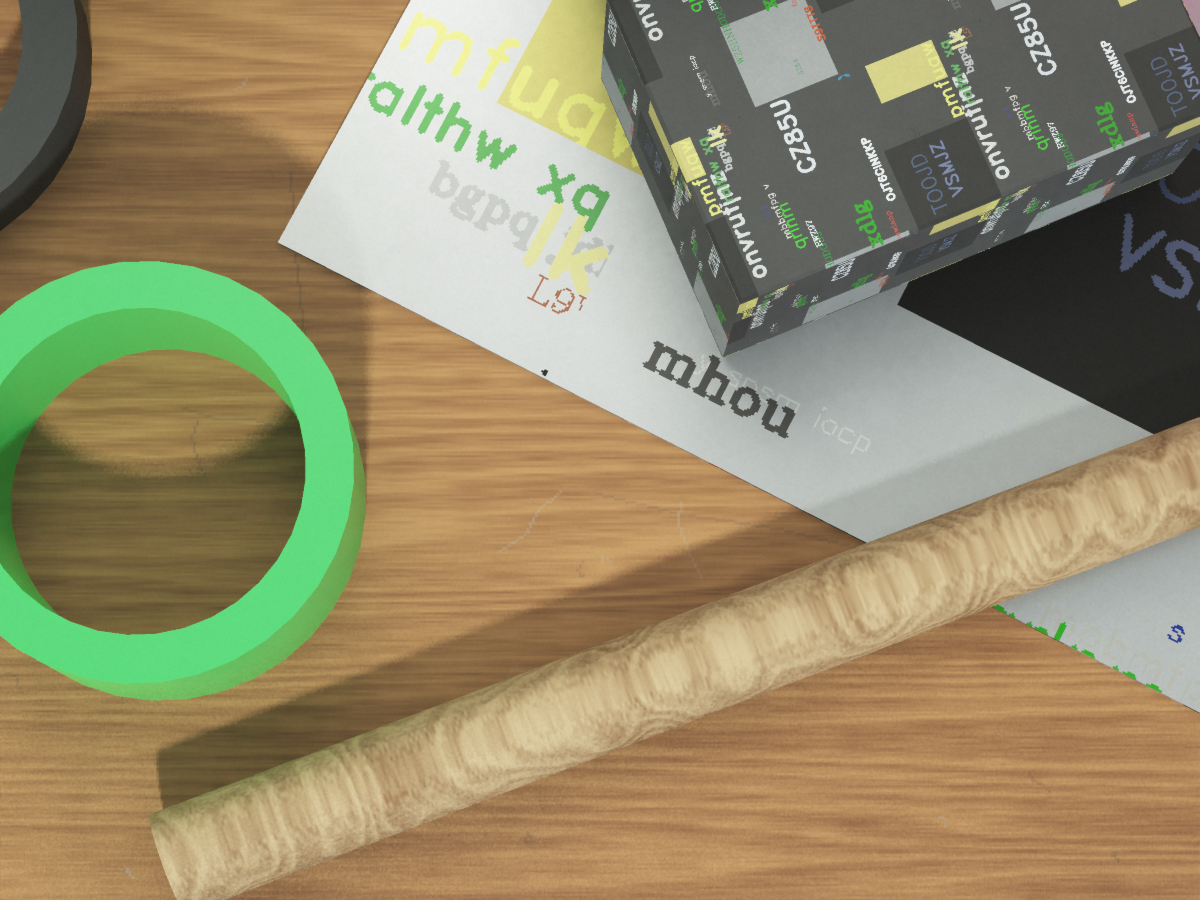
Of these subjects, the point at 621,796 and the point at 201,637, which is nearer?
the point at 201,637

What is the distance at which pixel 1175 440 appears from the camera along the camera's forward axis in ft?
2.28

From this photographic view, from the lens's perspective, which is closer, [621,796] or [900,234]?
[900,234]

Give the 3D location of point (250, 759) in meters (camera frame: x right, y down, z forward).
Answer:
(-0.085, 0.075, 0.702)

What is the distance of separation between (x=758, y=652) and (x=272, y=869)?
12.4 centimetres

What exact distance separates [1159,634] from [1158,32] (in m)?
0.15

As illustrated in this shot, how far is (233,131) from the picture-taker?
72.8 cm

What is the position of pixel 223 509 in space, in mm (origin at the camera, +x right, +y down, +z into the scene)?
(-92, 15, 712)

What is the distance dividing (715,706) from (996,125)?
0.15m

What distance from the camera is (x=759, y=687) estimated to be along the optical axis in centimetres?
68.7

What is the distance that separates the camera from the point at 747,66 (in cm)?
66.5

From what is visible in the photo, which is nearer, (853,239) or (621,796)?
(853,239)

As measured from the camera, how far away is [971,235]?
2.282 ft

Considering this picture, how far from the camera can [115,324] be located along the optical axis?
2.244 feet

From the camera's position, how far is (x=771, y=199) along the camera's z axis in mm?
660

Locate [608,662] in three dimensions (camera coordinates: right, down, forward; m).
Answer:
(0.002, 0.050, 0.682)

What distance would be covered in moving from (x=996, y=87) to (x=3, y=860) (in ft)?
0.98

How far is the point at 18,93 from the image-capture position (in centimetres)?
70.3

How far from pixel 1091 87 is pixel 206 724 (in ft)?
0.85

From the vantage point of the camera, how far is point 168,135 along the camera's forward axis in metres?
0.73

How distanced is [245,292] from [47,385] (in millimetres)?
63
